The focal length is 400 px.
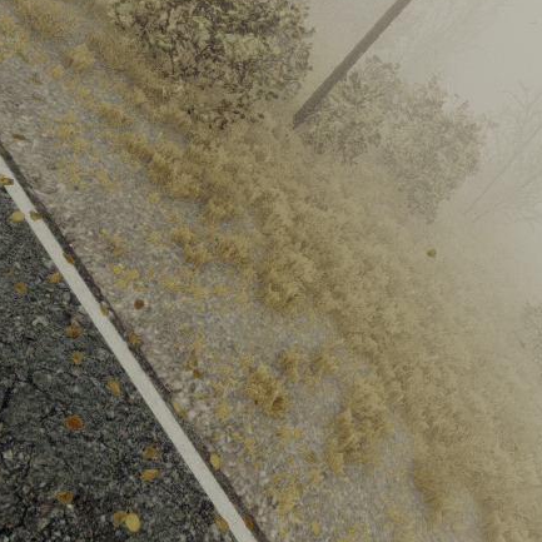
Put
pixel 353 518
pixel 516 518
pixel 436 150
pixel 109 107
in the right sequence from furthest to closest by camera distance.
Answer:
pixel 436 150
pixel 516 518
pixel 109 107
pixel 353 518

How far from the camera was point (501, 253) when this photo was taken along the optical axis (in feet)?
57.5

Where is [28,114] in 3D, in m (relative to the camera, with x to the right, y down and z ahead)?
(-3.29, -2.18, 5.65)

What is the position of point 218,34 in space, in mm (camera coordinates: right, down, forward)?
(-919, -4199, 6761)

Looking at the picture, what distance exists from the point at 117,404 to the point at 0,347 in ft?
3.69

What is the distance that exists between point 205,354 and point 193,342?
233mm

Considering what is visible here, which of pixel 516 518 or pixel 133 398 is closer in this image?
pixel 133 398

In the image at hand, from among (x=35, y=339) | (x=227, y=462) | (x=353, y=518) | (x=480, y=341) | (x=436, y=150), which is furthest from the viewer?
(x=436, y=150)

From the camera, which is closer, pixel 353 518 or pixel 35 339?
pixel 35 339

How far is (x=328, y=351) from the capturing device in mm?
6826

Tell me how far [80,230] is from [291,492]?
13.0 feet

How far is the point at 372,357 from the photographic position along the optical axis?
25.1ft

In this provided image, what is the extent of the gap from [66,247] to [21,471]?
2285 millimetres

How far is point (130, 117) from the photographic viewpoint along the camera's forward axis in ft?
21.6

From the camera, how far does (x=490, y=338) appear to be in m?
11.0

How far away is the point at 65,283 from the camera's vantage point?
4555 millimetres

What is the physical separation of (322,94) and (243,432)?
8.35 metres

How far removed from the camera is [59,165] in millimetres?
5402

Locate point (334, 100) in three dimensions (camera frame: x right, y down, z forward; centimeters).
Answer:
(170, -453, 1002)

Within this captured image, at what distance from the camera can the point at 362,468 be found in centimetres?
590

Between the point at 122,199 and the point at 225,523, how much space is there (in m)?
4.15

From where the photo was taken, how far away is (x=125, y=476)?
3935mm

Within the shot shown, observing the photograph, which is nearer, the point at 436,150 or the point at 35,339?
the point at 35,339
